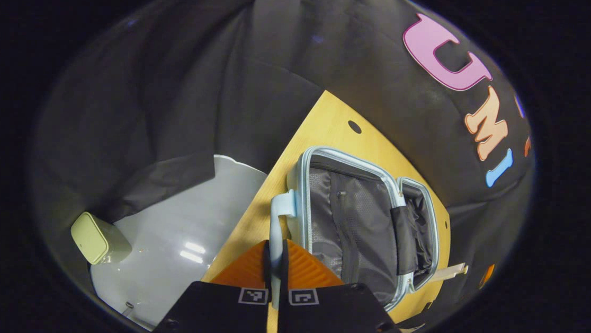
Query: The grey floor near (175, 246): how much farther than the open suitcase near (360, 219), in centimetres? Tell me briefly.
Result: Something like 27.2 cm.
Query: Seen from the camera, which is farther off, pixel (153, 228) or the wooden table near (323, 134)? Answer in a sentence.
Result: My answer is pixel (153, 228).
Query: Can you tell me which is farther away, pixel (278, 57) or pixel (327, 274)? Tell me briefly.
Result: pixel (278, 57)
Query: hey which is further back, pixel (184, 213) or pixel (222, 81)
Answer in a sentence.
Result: My answer is pixel (184, 213).
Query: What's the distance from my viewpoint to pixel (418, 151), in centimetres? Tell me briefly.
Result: Roughly 56.9 cm.
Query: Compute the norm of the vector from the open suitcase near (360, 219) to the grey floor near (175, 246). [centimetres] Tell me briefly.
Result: approx 73.4 cm
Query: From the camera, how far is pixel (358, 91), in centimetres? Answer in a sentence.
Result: It's roughly 50.7 cm from the lens.
